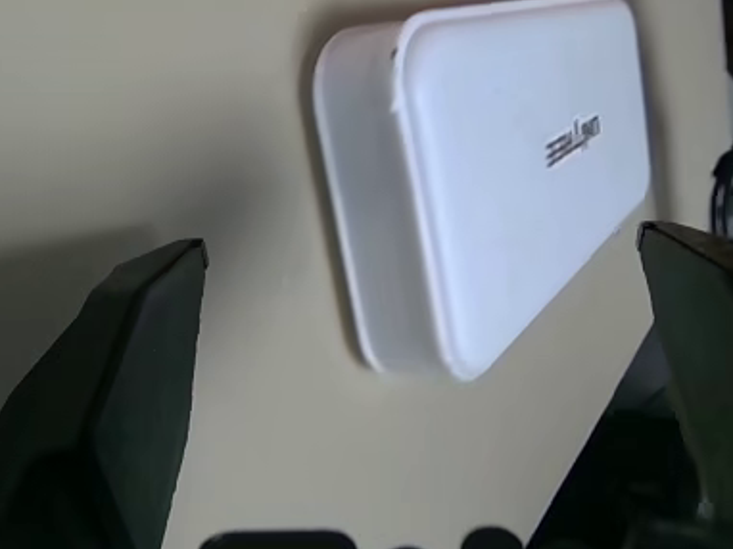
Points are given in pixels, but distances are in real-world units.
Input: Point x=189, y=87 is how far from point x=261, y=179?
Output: 0.026 m
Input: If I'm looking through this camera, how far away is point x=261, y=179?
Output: 0.153 m
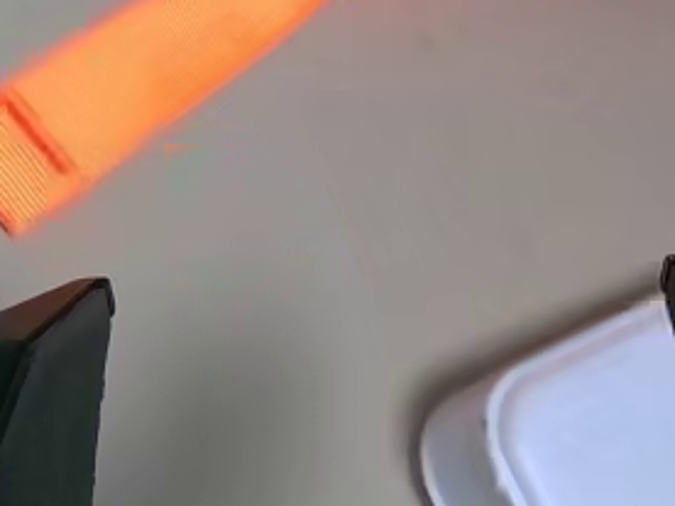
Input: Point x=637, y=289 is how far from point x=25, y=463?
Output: 0.241 m
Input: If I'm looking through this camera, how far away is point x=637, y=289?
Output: 0.299 m
